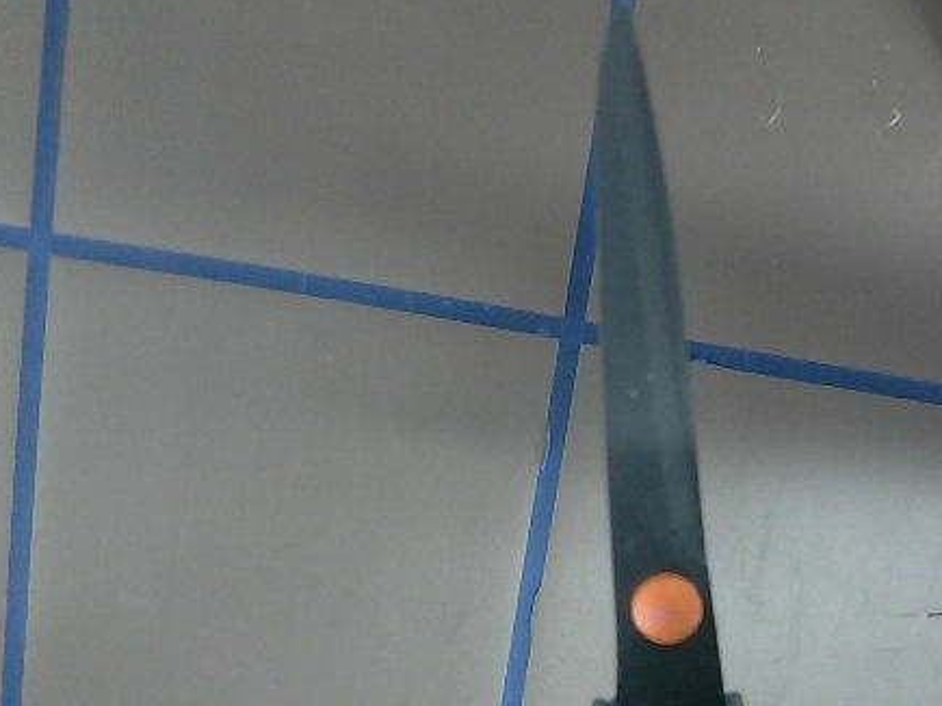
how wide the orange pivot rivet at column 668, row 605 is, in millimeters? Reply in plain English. A grasp on the orange pivot rivet at column 668, row 605 requires a jaw opening of about 10 millimeters.
